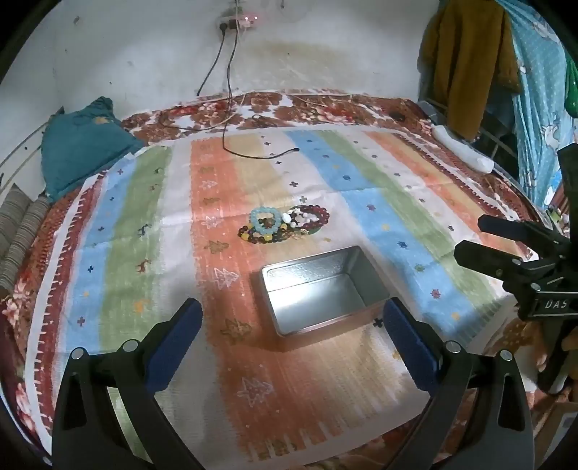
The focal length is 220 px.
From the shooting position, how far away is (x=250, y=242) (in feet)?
1.22

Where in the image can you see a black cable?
(255, 158)

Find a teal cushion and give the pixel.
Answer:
(83, 145)

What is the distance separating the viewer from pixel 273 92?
0.89 meters

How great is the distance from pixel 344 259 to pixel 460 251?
192 millimetres

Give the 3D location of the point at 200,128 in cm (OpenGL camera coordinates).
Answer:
(-34.2, 40.7, -69.9)

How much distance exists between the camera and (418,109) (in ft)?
3.26

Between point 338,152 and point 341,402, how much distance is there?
2.104 ft

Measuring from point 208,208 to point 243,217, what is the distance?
77 mm

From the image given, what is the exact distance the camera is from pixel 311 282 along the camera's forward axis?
0.32 meters

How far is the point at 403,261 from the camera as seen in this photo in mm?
365

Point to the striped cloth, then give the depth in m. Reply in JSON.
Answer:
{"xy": [145, 235], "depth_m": 0.353}

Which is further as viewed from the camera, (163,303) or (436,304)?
(436,304)

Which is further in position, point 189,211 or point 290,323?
point 189,211

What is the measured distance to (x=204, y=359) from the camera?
0.23 metres

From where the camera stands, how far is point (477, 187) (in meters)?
0.65

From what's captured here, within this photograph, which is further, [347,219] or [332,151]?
[332,151]

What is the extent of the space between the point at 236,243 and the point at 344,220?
21.1 cm

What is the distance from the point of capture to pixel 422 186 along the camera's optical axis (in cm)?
57.1

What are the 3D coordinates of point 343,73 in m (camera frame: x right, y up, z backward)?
(0.267, 0.874, -0.921)
